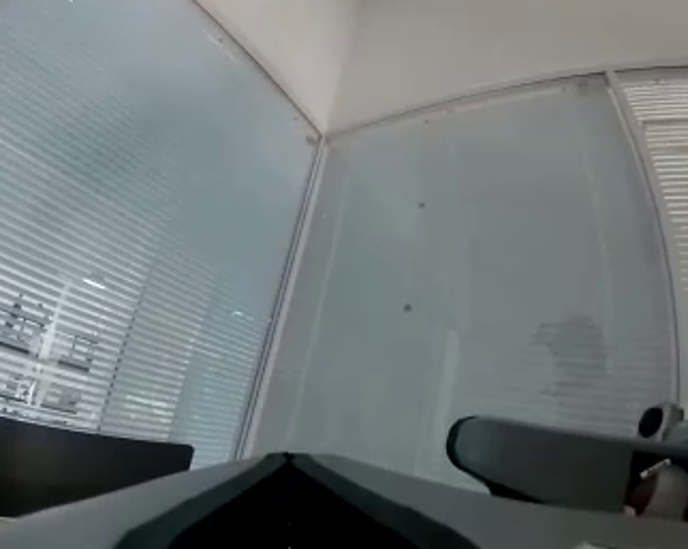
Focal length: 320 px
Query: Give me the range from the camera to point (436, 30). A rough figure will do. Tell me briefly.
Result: Looks like 51 in.
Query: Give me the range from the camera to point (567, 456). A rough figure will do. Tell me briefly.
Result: Looks like 4 in.
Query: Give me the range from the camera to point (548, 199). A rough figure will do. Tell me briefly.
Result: Looks like 32 in.
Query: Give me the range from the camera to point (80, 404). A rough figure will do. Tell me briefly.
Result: Looks like 21 in.
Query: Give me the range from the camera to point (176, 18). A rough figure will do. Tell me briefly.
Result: Looks like 30 in.
